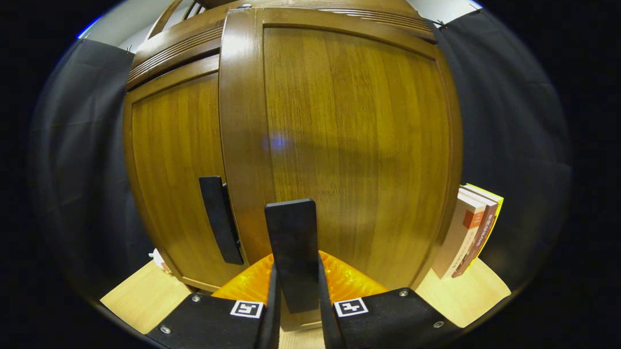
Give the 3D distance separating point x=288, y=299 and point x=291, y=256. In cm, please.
Approx. 5.2 centimetres
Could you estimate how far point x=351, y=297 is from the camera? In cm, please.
Approx. 7.5 centimetres
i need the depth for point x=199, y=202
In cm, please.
Approx. 23.2 centimetres
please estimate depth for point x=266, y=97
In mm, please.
Approx. 166 millimetres
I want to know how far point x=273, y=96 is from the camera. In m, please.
Approx. 0.165 metres
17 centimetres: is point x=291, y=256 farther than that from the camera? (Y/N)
N
